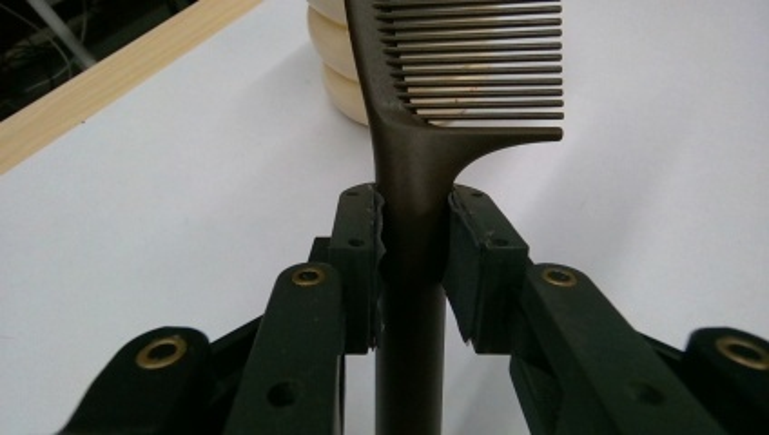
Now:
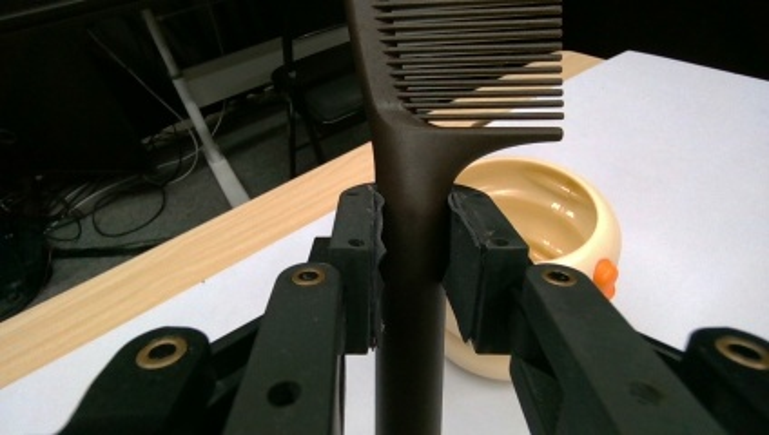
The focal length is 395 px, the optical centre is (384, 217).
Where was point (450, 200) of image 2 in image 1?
on the gripper
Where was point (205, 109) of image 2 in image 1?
[61, 13]
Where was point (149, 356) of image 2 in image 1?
on the gripper
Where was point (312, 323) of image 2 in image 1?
on the gripper
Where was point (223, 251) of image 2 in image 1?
[103, 99]
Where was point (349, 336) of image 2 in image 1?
on the gripper
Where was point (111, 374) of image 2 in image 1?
on the gripper
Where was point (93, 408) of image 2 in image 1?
on the gripper
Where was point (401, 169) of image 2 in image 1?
moved
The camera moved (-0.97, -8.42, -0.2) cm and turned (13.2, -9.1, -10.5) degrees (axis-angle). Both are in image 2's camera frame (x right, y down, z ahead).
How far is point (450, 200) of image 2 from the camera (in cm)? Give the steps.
In image 1: it moves with the camera, so can't triangulate
Depth by eye ≈ 10.0 cm
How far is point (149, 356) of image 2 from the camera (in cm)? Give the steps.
In image 1: it moves with the camera, so can't triangulate
Depth by eye ≈ 5.9 cm
